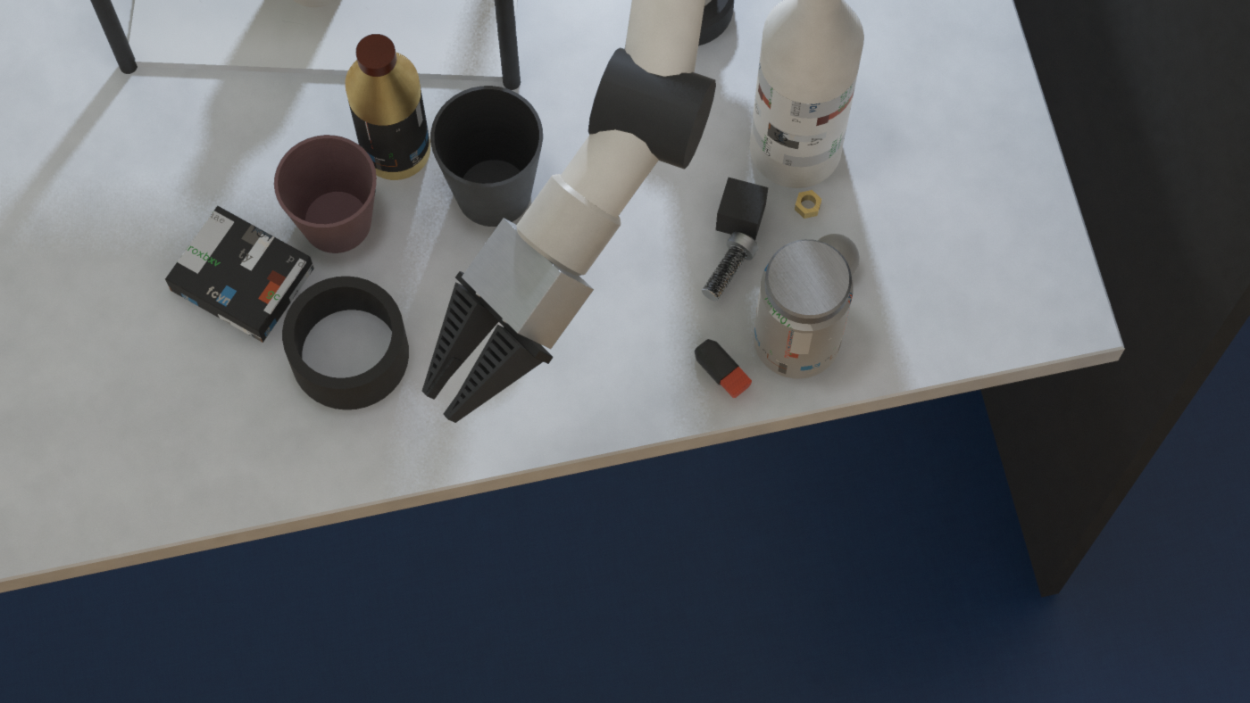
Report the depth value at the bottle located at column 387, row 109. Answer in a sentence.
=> The distance between the lens and the bottle located at column 387, row 109 is 1.76 m.
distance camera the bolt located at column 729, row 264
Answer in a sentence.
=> Looking through the camera, the bolt located at column 729, row 264 is about 1.82 m away.
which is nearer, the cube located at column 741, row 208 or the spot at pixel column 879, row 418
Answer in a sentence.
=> Looking at the cube located at column 741, row 208 and the spot at pixel column 879, row 418, the camera sits closer to the cube located at column 741, row 208.
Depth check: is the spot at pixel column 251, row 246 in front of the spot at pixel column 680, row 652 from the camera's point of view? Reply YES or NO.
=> YES
